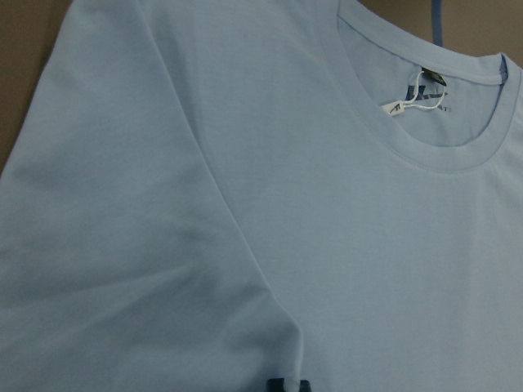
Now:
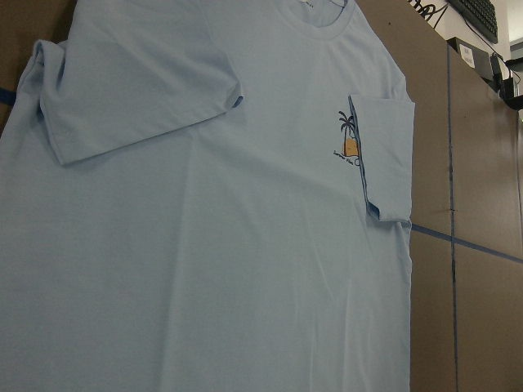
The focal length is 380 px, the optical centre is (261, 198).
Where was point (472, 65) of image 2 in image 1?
out of view
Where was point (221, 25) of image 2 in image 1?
[282, 235]
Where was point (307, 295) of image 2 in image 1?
out of view
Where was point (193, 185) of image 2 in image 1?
out of view
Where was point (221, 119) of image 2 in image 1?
out of view
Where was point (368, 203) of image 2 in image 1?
out of view
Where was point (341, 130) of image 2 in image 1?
out of view
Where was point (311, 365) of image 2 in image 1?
out of view
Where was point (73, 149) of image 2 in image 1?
out of view
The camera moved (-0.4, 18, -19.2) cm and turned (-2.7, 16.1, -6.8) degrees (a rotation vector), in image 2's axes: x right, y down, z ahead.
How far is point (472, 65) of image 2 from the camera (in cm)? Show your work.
Match in image 1: out of view, so can't triangulate
Estimated depth ≈ 95.4 cm
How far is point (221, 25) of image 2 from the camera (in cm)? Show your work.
Match in image 1: (282, 235)
Lens distortion: small
With the camera's turn undone = (282, 235) rotated by (2.7, -16.1, 6.8) degrees = (170, 213)
Disparity in y = 213 - 25 = 188 px
Pixels from centre = 213 - 198 = 15 px
Depth = (focal length * move down - pixels from centre * move ahead) / disparity = (380 * 18 - 15 * (-19.2)) / 188 = (6840 - (-288)) / 188 = 7128 / 188 = 37.9 cm
